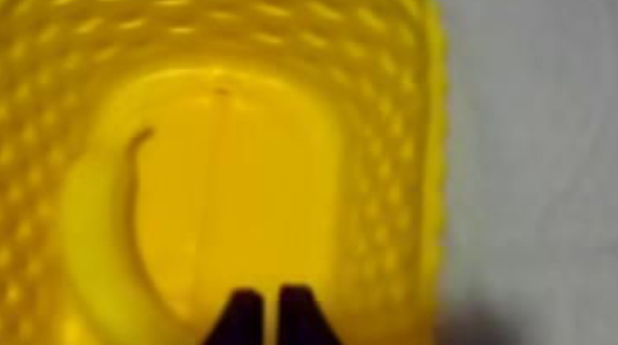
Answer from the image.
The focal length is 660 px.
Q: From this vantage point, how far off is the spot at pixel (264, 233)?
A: The depth is 308 mm.
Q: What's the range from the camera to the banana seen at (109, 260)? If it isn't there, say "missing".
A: Roughly 292 mm.
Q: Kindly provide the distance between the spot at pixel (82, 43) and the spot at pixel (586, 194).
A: Roughly 265 mm.
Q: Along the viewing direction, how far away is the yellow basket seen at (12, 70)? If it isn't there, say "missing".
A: About 258 mm.
